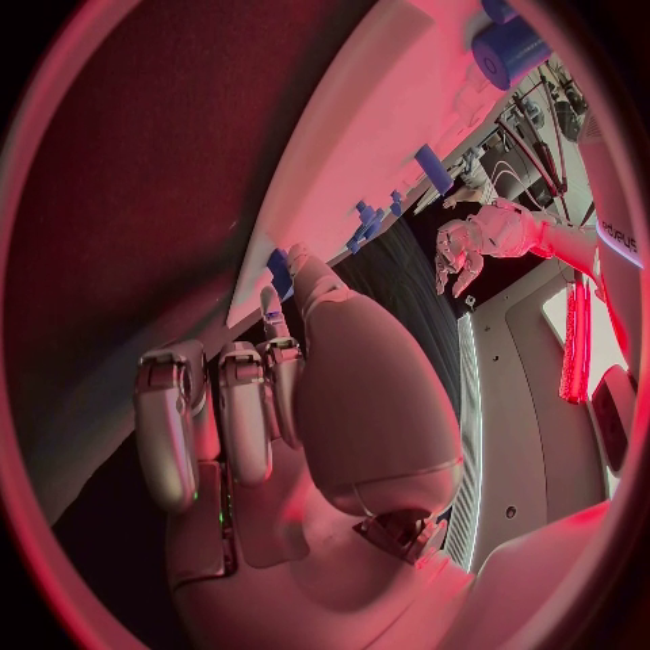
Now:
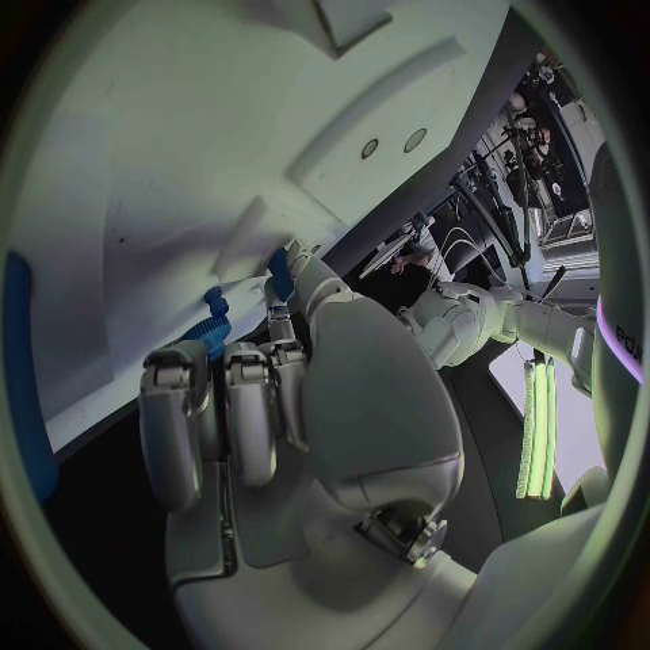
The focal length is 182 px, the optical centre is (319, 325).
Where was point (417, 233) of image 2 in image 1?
[468, 165]
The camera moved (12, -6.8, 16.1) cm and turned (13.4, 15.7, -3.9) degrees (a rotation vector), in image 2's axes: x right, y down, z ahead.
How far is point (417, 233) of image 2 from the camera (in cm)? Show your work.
Match in image 1: (468, 165)
Lens distortion: too large to triangulate
Depth by eye ≈ 126.6 cm
